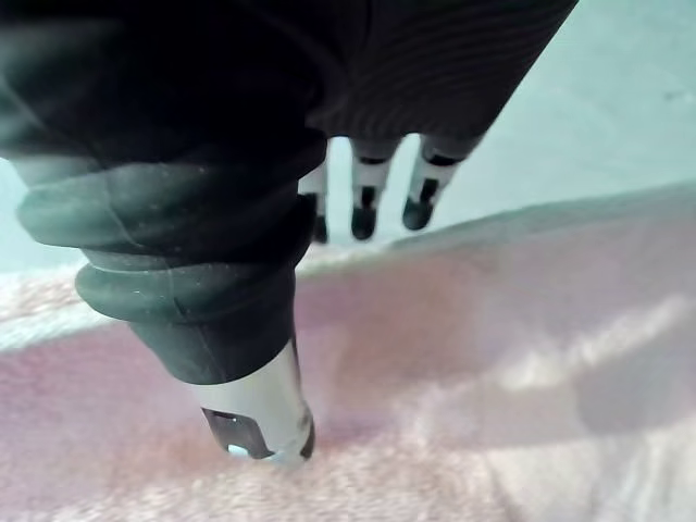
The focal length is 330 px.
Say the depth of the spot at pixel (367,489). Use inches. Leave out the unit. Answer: 6.1
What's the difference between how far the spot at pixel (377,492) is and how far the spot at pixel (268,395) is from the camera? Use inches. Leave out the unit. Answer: 3.1
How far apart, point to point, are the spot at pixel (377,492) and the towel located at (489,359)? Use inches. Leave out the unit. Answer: 3.6
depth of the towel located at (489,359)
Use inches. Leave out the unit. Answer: 7.3
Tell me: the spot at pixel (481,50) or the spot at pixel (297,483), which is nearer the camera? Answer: spot at pixel (481,50)
